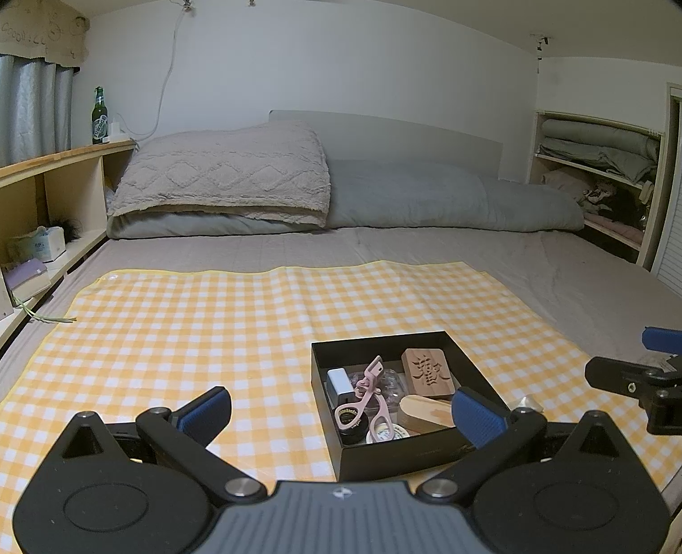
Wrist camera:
distance camera to the white block at [340, 382]: 39.9 centimetres
the pink eyelash curler at [371, 388] depth: 38.2 centimetres
the yellow checked cloth at [185, 326] depth from viewpoint: 54.2 centimetres
distance from camera to the green bottle at [99, 116]: 95.1 centimetres
distance from the carved wooden tile at [427, 370] to the pink eyelash curler at [371, 388]: 9.7 centimetres
deeper object, the folded beige blanket at [235, 169] vs the surface at [426, 402]: The folded beige blanket at [235, 169]
farther object (the carved wooden tile at [427, 370] | the black box at [387, 456]): The carved wooden tile
